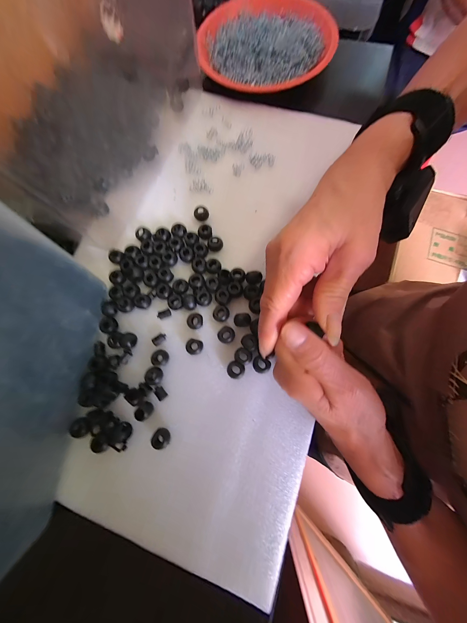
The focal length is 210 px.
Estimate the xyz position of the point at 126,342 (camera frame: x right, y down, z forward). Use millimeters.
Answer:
(-119, 34, 237)

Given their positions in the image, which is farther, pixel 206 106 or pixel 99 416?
pixel 206 106

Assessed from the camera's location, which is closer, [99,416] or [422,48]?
[99,416]

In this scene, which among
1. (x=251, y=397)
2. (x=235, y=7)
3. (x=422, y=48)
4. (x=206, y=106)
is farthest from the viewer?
(x=422, y=48)

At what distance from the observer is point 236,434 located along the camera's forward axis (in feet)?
0.740

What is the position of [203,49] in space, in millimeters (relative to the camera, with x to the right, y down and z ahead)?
(-50, -437, 355)

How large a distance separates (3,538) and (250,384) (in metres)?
0.268

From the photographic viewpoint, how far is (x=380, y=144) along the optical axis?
14.7 centimetres

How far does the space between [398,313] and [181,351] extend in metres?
0.352

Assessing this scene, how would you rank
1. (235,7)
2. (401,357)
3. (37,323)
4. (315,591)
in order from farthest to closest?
(315,591), (235,7), (401,357), (37,323)

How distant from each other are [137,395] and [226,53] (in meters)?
0.541

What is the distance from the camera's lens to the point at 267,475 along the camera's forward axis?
0.712 ft

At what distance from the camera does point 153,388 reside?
233mm

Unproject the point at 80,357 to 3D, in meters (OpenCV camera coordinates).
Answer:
(-0.165, 0.049, 0.228)

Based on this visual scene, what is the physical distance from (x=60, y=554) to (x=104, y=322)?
357 mm

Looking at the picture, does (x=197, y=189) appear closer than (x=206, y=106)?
Yes

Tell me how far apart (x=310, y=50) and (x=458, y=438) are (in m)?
0.556

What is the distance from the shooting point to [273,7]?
37.9 cm

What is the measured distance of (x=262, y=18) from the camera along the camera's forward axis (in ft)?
1.175

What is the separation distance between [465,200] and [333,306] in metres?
0.955

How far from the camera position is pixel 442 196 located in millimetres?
698

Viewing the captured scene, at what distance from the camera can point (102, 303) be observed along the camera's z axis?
0.820ft

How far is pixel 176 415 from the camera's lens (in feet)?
0.760
